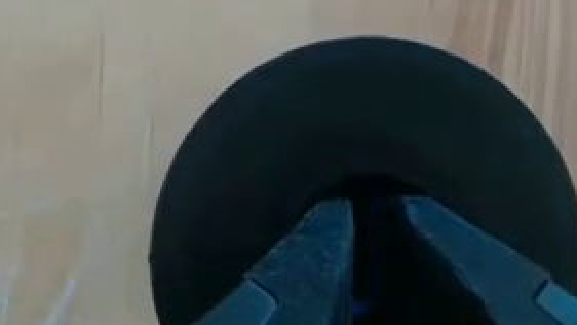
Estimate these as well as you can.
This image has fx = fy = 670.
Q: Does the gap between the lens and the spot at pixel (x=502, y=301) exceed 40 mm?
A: Yes.
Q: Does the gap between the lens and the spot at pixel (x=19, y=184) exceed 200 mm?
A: No.
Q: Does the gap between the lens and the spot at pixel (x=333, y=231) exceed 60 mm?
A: Yes.
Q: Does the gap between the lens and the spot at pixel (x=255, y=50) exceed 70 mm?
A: Yes.
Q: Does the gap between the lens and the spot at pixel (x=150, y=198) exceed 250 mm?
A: No.
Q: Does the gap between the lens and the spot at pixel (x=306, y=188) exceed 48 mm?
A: Yes.
